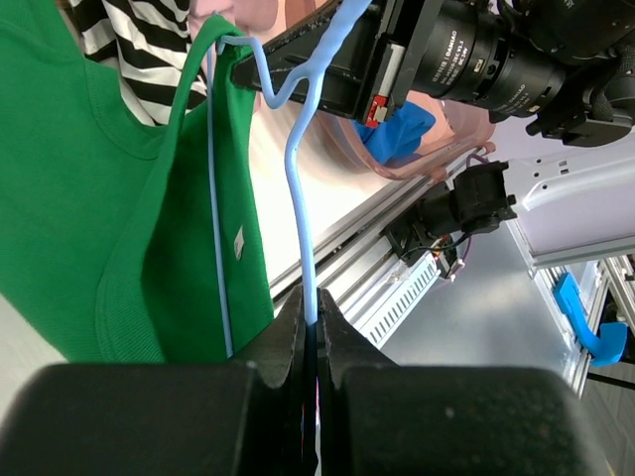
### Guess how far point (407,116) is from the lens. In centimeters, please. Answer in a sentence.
The distance from the camera to point (407,116) is 54.7 centimeters.

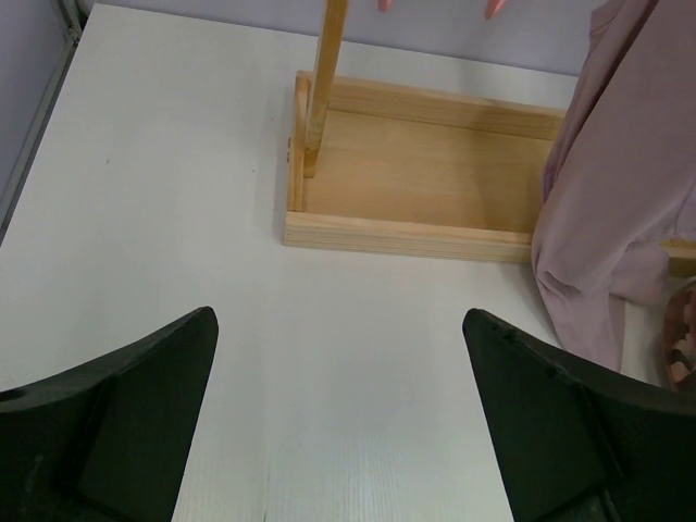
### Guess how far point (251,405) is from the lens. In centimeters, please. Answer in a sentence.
The distance from the camera to point (251,405) is 41.1 centimeters.

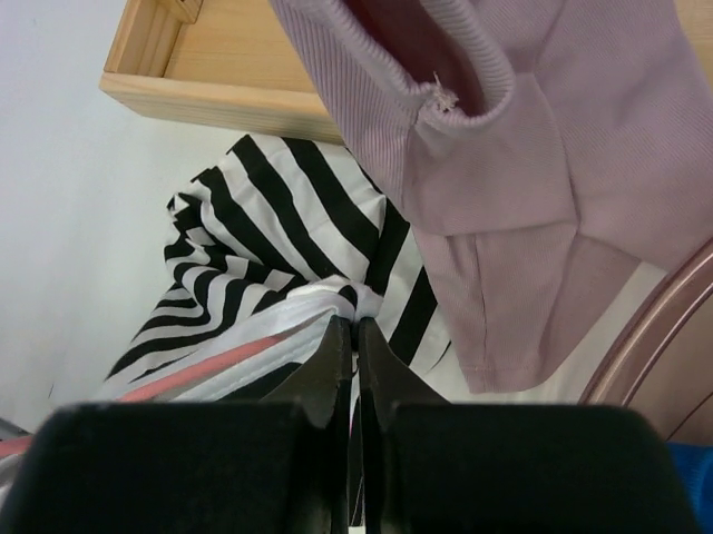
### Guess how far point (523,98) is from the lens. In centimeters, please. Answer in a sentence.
The distance from the camera to point (523,98) is 24.5 centimeters.

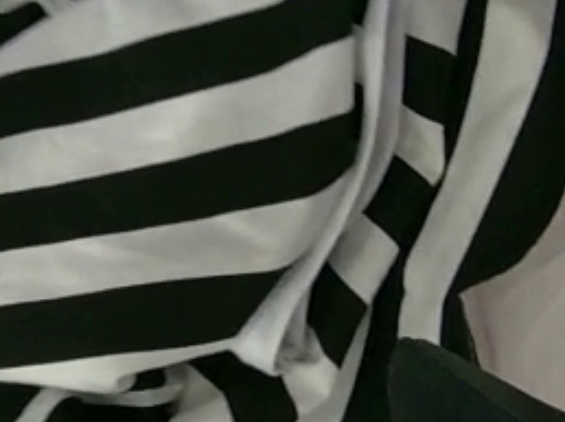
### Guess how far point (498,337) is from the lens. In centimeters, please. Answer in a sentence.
The distance from the camera to point (498,337) is 27.8 centimeters.

